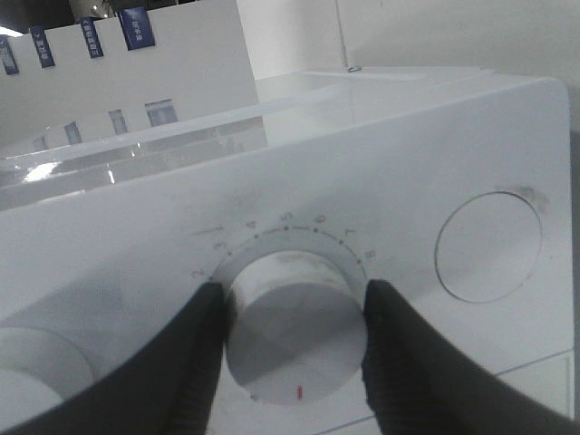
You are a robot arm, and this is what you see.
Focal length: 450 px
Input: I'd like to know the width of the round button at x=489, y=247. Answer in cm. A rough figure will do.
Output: 4 cm
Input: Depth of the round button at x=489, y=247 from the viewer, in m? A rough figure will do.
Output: 0.14 m
